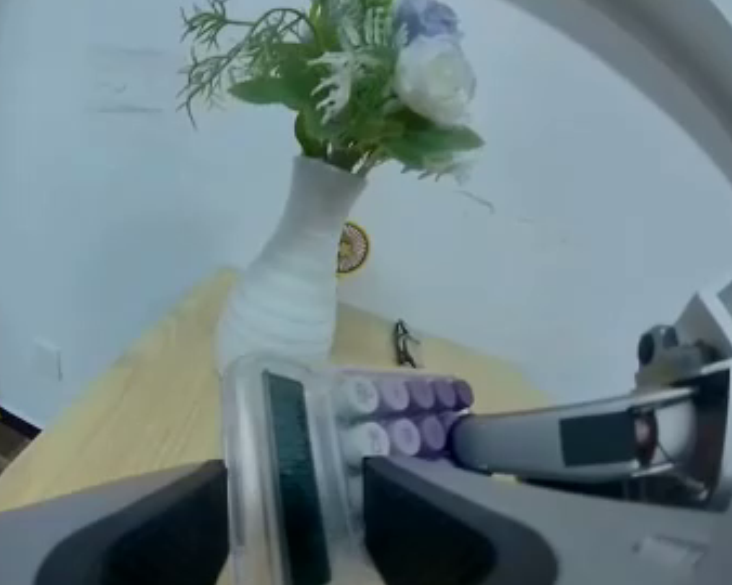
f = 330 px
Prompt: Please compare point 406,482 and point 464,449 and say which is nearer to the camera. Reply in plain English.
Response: Of point 406,482 and point 464,449, the shallower in depth is point 406,482.

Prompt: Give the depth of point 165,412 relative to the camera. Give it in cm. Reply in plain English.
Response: Point 165,412 sits 20.4 centimeters from the camera.

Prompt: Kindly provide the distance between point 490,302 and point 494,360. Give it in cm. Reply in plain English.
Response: From point 490,302 to point 494,360 it is 10.8 centimeters.

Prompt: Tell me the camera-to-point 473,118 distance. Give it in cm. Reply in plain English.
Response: From the lens, point 473,118 is about 48.8 centimeters away.

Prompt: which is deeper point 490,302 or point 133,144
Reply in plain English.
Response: Of point 490,302 and point 133,144, the camera is farther from point 490,302.

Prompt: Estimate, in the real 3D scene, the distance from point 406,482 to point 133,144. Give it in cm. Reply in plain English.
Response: The distance of point 406,482 from point 133,144 is about 60.3 centimeters.

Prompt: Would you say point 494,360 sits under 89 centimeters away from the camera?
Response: yes

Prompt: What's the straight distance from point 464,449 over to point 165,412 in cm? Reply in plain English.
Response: Point 464,449 and point 165,412 are 20.3 centimeters apart.

